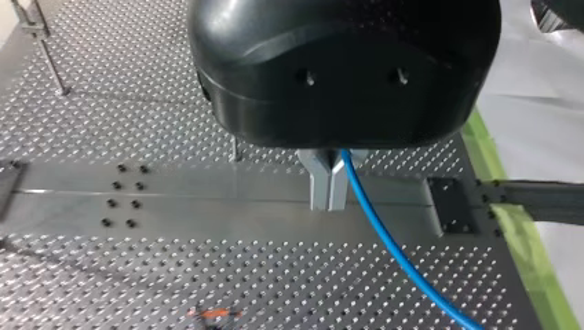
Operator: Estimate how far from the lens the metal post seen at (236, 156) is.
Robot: Around 626 mm.
